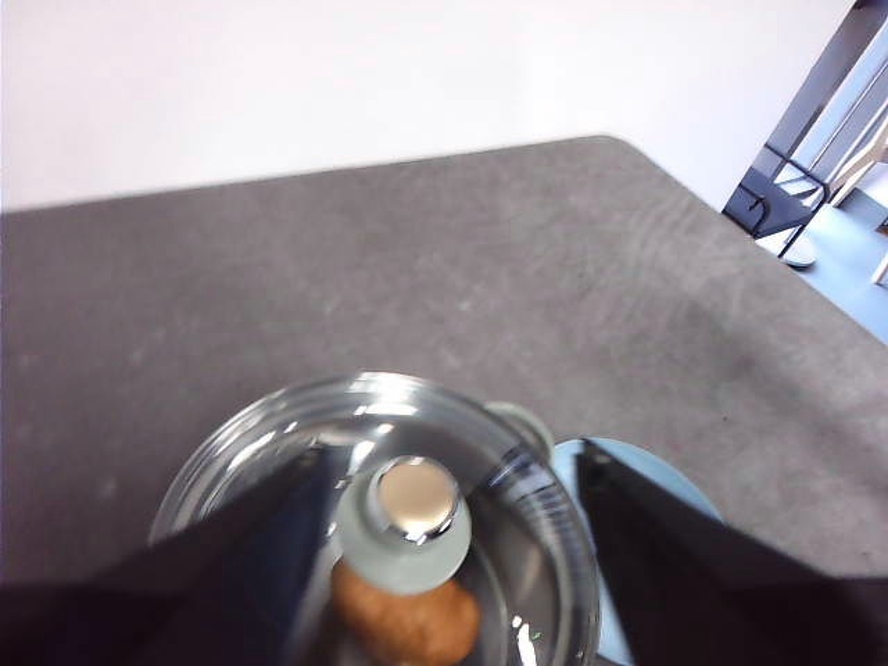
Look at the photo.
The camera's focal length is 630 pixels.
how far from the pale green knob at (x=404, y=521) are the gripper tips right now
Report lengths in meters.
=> approx. 0.183 meters
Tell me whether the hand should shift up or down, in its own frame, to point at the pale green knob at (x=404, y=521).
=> down
